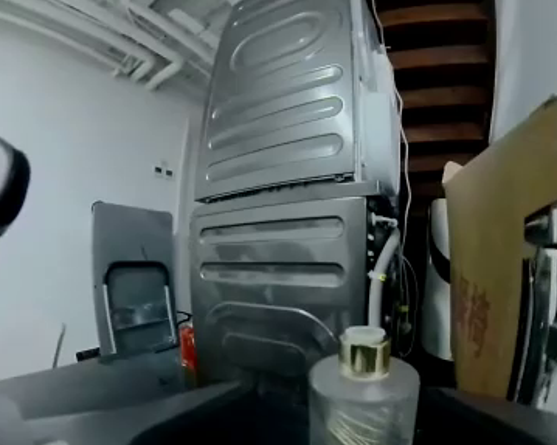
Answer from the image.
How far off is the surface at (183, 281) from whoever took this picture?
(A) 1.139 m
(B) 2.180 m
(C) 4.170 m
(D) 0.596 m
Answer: (B)
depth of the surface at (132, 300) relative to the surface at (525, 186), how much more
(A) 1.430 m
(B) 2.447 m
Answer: (A)
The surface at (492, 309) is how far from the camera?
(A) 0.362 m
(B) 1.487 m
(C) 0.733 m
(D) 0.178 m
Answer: (D)
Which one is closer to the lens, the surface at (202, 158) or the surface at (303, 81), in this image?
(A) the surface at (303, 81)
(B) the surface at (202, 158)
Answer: (A)
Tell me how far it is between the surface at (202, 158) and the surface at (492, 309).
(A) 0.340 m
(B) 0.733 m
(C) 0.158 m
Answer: (B)
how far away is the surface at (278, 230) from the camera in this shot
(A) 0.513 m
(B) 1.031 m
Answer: (A)
